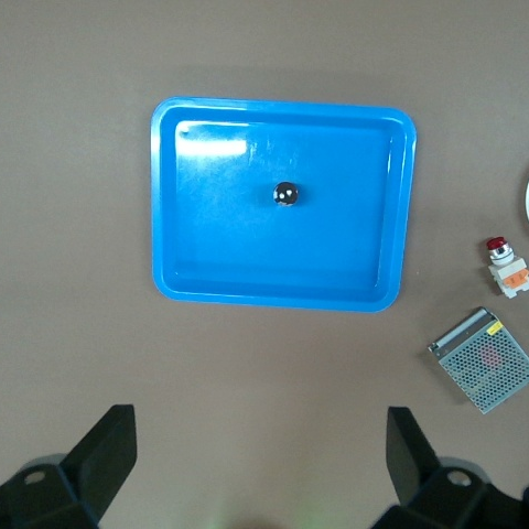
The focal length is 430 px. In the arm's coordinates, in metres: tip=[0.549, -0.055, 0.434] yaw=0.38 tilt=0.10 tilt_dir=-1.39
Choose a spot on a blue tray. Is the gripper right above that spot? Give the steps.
Blue tray: at (229, 245)
Spot straight below the gripper: (286, 255)
Error right in the picture ≈ -0.079 m
Error up in the picture ≈ 0.016 m
Picture right, in the arm's axes = (cos(yaw), sin(yaw)) = (cos(0.38), sin(0.38)) = (0.929, 0.371)
Picture up, in the arm's axes = (-sin(yaw), cos(yaw)) = (-0.371, 0.929)
Move = error right × picture right + error up × picture up = -0.079 × (0.929, 0.371) + 0.016 × (-0.371, 0.929) = (-0.079, -0.014) m
New position = tip + move = (0.549, -0.055) + (-0.079, -0.014) = (0.470, -0.069) m
Distance to move = √((-0.079)² + (-0.014)²) = 0.080 m
Lined up (within 0.02 m)? 0.080 ≥ 0.02, so no
